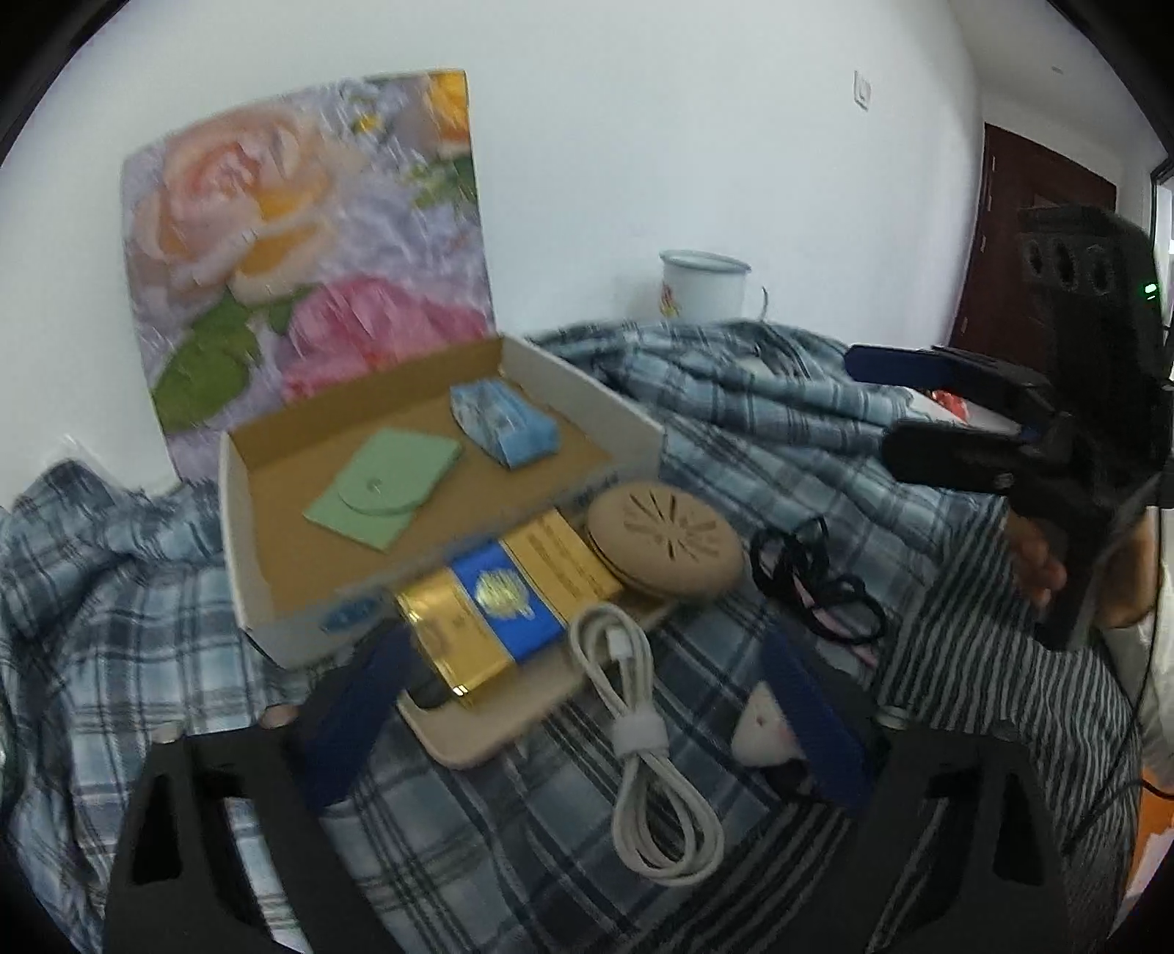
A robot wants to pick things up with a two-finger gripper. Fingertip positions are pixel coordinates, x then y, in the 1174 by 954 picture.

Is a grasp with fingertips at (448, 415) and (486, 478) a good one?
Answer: No

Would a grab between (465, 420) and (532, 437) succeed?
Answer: No

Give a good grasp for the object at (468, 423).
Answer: [[467, 450], [565, 426]]

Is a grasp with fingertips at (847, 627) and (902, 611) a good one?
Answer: Yes

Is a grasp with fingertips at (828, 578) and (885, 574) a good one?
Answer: No

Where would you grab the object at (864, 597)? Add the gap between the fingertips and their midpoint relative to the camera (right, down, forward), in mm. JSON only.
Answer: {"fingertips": [[839, 630], [900, 597]], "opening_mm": 54, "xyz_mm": [151, 62, 198]}

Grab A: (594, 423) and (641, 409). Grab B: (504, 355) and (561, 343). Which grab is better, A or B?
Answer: A

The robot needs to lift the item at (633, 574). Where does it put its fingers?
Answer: [[621, 446], [673, 439]]

